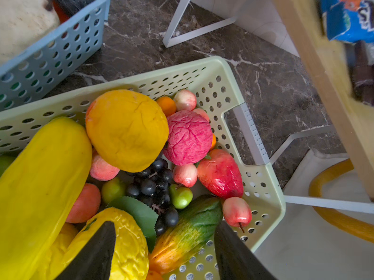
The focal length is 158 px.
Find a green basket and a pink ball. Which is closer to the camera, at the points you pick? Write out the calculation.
Green basket: pixel (116, 86), depth ≈ 14.5 cm
Pink ball: pixel (186, 136), depth ≈ 18.3 cm
Depths: 14.5 < 18.3
Closer: green basket
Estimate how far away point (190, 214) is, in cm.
20.0
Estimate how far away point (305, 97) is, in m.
0.42
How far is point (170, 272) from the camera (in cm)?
18.3
